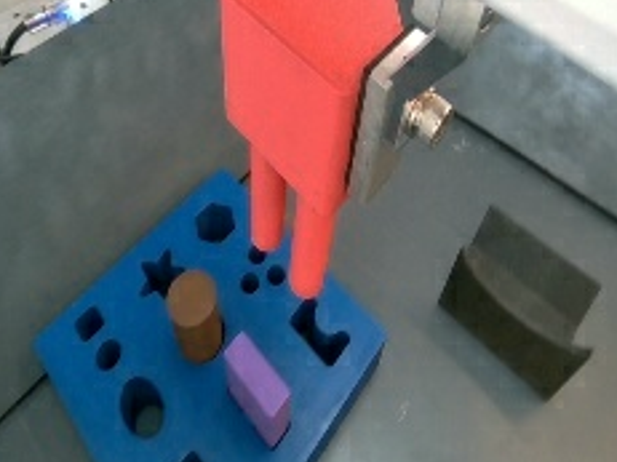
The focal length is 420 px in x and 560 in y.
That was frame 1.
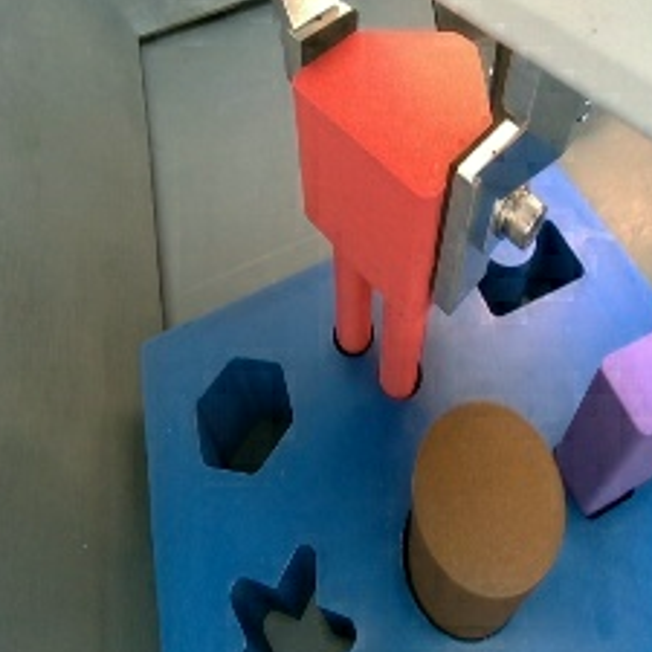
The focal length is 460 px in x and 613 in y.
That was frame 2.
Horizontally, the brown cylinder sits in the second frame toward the right.
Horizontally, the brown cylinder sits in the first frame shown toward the left.
